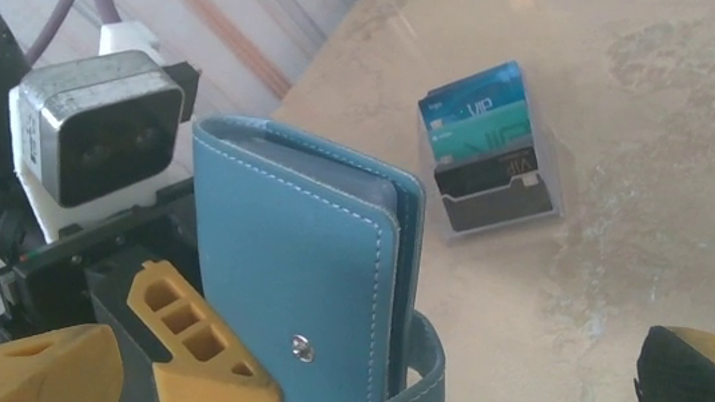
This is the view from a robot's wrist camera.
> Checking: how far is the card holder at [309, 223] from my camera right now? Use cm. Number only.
12.6
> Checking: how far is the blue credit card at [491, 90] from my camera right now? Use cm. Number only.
45.3
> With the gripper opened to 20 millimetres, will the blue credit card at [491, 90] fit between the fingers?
No.
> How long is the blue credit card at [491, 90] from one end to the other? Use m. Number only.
0.093
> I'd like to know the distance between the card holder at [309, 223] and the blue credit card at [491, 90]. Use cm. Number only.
35.5
